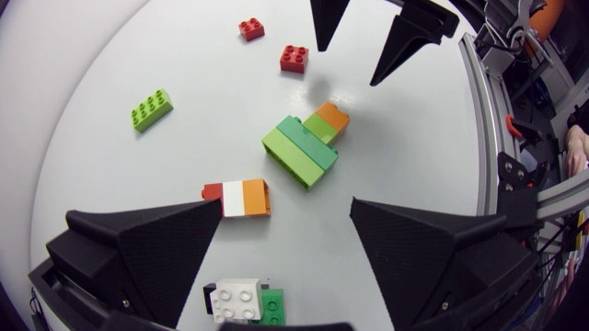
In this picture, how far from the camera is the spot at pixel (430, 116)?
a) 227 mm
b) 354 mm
a) 227 mm

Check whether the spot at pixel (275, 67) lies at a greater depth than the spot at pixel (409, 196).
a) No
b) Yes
b) Yes

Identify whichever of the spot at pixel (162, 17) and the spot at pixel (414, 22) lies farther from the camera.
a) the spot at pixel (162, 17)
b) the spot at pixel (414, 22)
a) the spot at pixel (162, 17)

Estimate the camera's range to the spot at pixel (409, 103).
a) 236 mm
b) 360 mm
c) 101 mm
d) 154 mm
a) 236 mm

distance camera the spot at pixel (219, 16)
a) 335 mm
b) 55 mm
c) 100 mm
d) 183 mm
a) 335 mm

